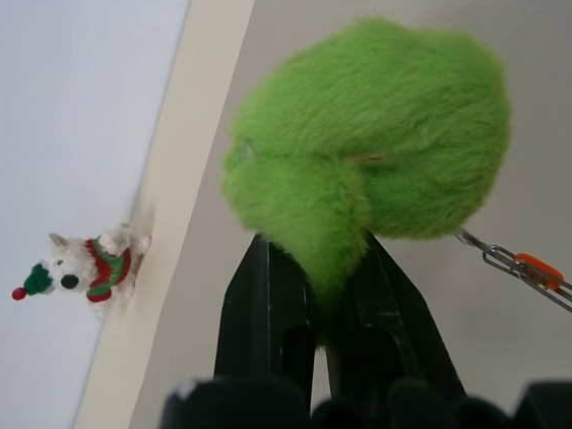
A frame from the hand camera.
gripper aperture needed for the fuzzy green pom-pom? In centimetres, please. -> Approx. 5.5 cm.
